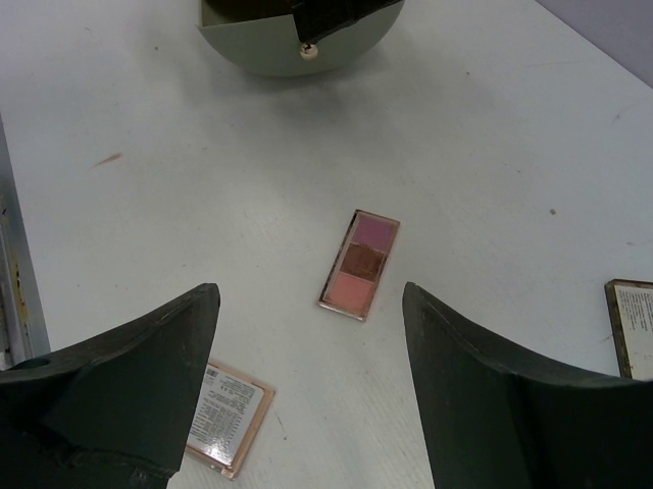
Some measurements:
how far away is the pink palette near (359,264) from the camera in this shot
Measure in millimeters.
=> 374
camera to the point at (145,109) distance pls
Measure in millimeters.
=> 483
Please give distance of the point at (416,225) from the pink palette near (359,264). Measure in millimeters.
=> 72
